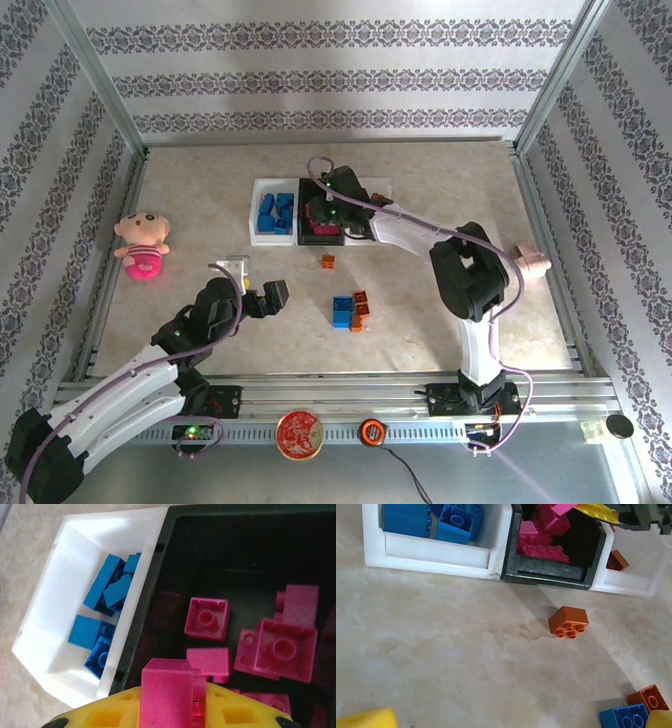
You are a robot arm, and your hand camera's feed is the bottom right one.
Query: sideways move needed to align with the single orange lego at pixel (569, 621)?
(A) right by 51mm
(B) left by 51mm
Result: A
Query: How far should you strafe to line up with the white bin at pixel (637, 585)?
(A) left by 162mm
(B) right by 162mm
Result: B
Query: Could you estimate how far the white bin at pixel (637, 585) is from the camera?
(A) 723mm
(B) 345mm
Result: B
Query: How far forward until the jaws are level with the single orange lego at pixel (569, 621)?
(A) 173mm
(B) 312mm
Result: A
